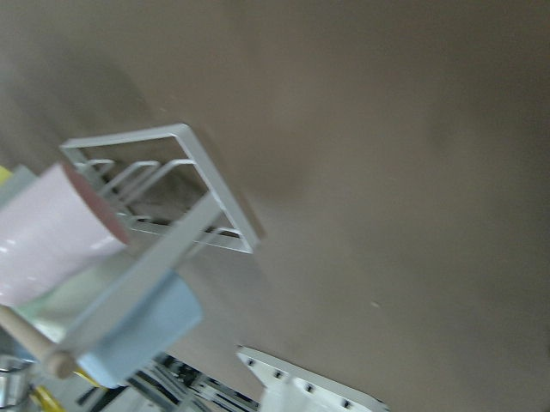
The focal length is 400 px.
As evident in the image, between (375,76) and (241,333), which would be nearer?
(375,76)

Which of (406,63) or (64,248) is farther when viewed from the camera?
(64,248)

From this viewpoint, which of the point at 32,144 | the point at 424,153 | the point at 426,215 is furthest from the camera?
the point at 32,144

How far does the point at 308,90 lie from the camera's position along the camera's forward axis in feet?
0.677

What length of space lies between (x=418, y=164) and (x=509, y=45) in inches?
2.77

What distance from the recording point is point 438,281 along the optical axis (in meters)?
0.261

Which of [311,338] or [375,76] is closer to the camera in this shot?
[375,76]

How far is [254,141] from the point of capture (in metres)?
0.256

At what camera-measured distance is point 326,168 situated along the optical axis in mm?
241

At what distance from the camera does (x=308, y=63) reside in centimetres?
19.5

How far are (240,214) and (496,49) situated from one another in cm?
21.9

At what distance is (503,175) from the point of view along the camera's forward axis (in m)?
0.185

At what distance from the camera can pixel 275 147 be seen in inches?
9.85

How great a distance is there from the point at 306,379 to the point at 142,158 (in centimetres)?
35.1

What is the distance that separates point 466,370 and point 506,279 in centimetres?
12.8

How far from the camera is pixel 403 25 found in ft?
0.526

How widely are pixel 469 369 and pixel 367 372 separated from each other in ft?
0.428

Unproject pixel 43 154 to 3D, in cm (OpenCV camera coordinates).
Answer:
(-27.2, -5.8, 46.3)

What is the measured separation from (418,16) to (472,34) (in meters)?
0.022

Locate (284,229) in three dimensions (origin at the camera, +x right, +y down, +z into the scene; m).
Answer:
(0.007, 0.020, 0.313)

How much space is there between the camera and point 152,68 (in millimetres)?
256

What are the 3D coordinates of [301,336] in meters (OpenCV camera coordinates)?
(0.028, 0.148, 0.448)

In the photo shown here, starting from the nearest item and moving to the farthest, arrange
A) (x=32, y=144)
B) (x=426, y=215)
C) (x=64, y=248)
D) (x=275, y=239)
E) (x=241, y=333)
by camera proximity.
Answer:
(x=426, y=215)
(x=64, y=248)
(x=275, y=239)
(x=32, y=144)
(x=241, y=333)
